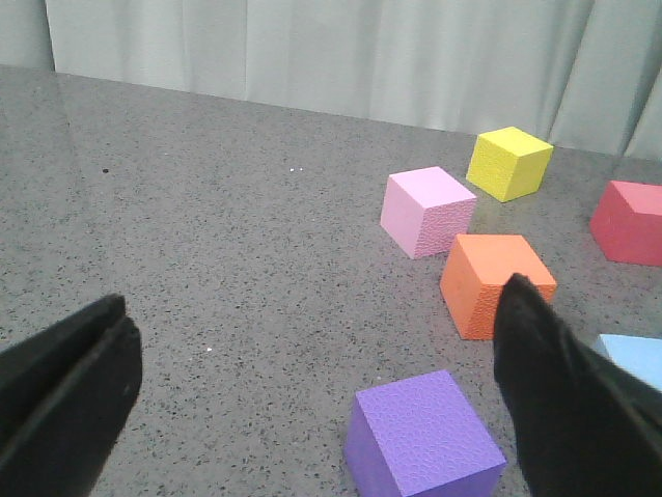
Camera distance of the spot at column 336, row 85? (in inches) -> About 28.1 inches.
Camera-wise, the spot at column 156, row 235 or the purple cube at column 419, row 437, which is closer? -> The purple cube at column 419, row 437.
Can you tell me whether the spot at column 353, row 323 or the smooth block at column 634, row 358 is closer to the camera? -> The smooth block at column 634, row 358.
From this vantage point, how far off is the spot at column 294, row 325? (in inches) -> About 15.9 inches.
